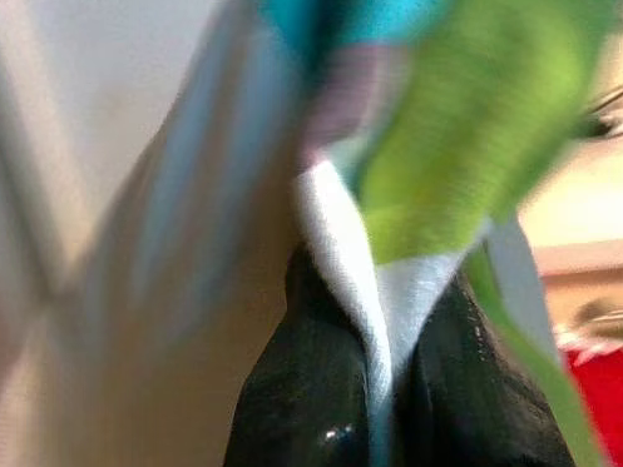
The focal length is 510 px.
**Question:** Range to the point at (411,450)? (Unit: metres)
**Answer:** 0.064 m

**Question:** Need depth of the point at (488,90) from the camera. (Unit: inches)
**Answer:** 2.9 in

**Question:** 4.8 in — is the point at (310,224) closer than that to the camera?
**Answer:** yes

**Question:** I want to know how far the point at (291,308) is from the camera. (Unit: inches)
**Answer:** 2.7 in

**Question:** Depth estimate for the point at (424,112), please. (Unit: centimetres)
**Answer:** 7.2 cm

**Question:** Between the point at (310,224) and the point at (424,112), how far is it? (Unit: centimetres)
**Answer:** 2.4 cm

